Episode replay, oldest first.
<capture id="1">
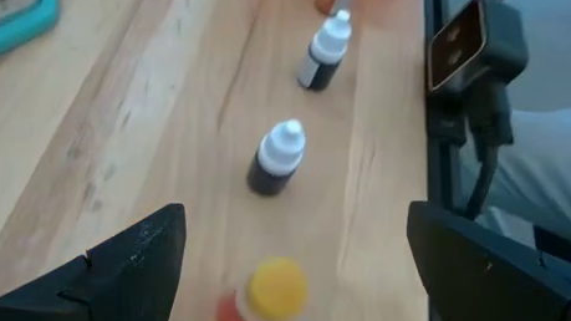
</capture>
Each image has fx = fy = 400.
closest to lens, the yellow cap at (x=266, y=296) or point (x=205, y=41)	The yellow cap at (x=266, y=296)
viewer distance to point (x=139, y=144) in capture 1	184 mm
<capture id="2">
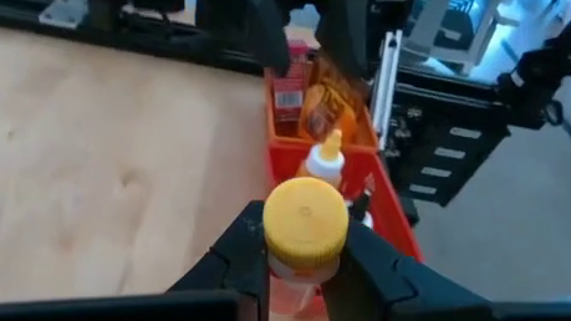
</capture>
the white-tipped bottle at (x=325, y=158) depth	315 mm
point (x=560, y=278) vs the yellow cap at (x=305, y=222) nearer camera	The yellow cap at (x=305, y=222)
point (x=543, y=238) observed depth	1680 mm
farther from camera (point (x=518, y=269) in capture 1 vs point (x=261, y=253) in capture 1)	Point (x=261, y=253) in capture 1
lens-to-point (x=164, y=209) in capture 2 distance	366 mm
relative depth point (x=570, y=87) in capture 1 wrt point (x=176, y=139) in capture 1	1452 mm
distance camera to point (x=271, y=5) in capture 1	250 mm
